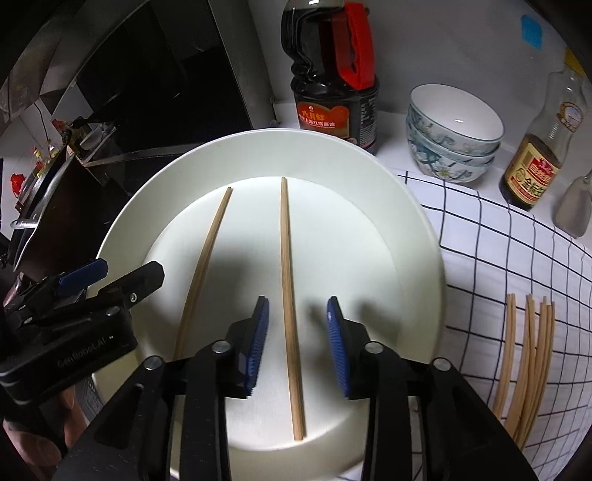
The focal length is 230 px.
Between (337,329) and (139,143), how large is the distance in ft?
1.846

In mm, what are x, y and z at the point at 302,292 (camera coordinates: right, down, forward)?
(4, 32, 177)

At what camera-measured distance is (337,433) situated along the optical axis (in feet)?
0.377

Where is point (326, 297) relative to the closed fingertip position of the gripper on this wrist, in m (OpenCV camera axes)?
(0.021, -0.002, 0.044)

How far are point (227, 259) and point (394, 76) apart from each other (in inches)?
12.21

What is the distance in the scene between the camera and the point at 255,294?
183mm

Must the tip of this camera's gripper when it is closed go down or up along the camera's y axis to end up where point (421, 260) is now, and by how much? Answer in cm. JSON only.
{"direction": "up", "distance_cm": 3.1}

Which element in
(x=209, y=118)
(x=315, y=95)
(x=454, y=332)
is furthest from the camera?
(x=209, y=118)

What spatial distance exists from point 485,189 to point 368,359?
289mm

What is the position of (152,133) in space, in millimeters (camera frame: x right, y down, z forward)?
(-294, -242, 348)

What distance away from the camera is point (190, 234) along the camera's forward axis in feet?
0.734

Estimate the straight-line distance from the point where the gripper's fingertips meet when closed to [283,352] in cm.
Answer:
4.8

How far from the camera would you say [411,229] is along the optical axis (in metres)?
0.140

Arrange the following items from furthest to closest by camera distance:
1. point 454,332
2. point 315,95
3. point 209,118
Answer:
1. point 209,118
2. point 315,95
3. point 454,332

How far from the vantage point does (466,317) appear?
0.162 m

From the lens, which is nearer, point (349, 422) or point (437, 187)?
point (349, 422)

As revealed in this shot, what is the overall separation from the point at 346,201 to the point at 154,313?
0.218 m

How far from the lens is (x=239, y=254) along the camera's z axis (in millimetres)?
202

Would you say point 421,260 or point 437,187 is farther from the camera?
point 437,187

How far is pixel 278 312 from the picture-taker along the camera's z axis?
172 millimetres

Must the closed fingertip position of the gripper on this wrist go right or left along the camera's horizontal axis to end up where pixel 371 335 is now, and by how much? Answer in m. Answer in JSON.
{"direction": "right", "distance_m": 0.053}

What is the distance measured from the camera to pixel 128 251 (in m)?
0.200

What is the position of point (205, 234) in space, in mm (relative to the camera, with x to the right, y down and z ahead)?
(-94, -19, 220)

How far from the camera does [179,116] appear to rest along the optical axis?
29.4 centimetres

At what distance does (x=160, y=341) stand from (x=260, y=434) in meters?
0.122

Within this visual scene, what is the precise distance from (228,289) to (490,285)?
0.255m

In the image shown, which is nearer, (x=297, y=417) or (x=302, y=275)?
(x=297, y=417)
